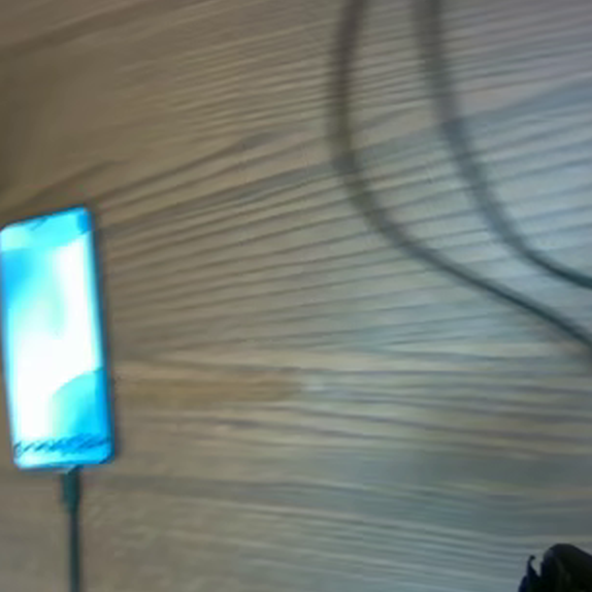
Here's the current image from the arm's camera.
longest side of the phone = 0.16 m
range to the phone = 0.40 m
